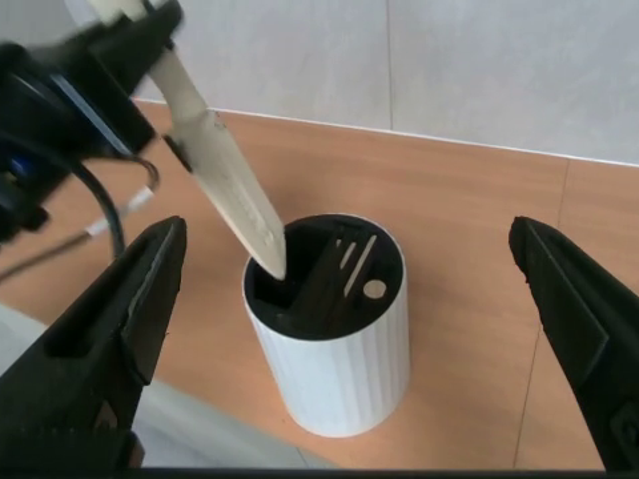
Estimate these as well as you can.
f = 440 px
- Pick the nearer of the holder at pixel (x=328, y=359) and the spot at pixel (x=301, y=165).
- the holder at pixel (x=328, y=359)
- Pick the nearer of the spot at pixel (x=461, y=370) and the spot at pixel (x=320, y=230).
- the spot at pixel (x=320, y=230)
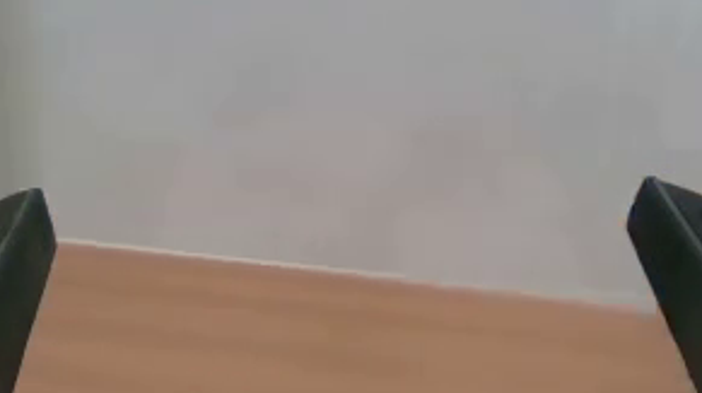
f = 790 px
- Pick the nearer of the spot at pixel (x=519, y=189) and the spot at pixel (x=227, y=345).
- the spot at pixel (x=227, y=345)
